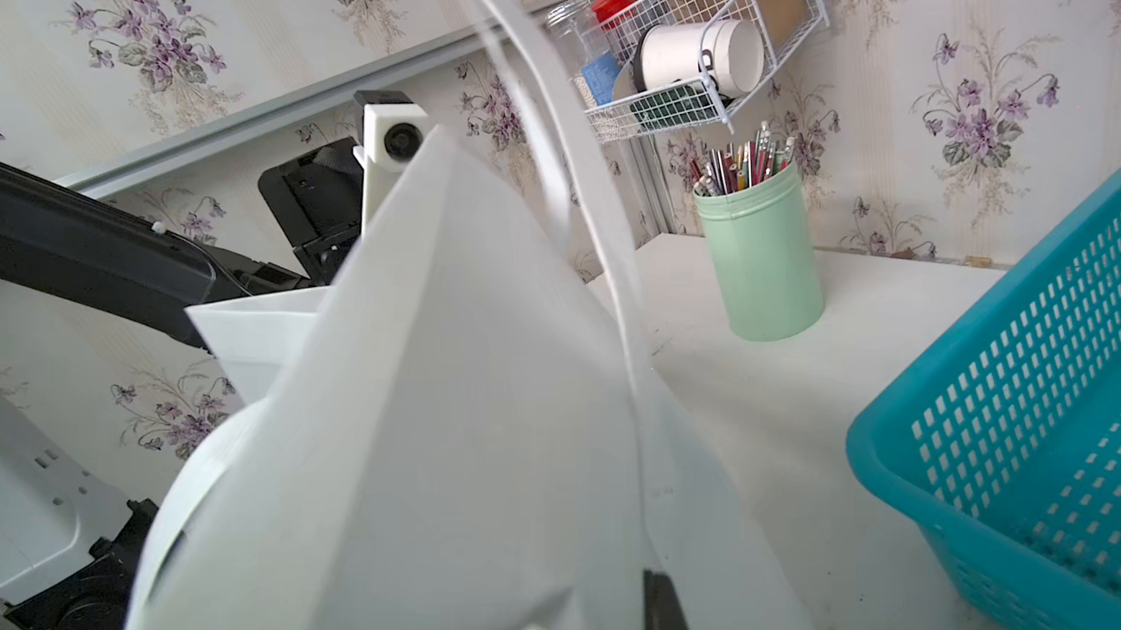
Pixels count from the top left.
How long is the green pencil cup at column 755, row 227 in actual size?
151 millimeters

Can I get the width of the green pencil cup at column 755, row 227?
96 millimeters

In this image, which is closer: the green pencil cup at column 755, row 227 or the blue basket at column 1091, row 442?
the blue basket

